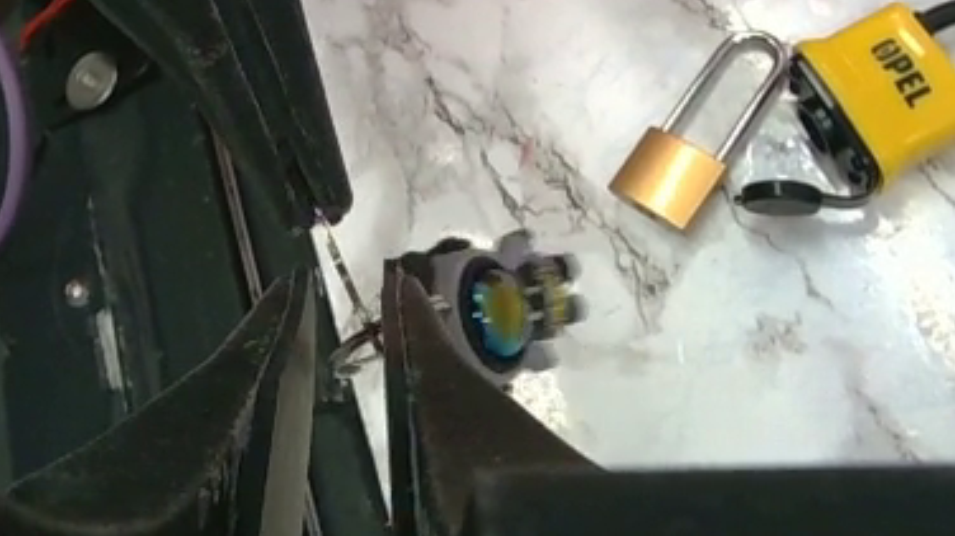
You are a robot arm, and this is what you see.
With the camera unmoved, the horizontal direction the yellow padlock at <885, 100> must move in to be centred is left.
Compared with the brass padlock at <671, 176>, the yellow padlock at <885, 100> sits to the right in the photo.
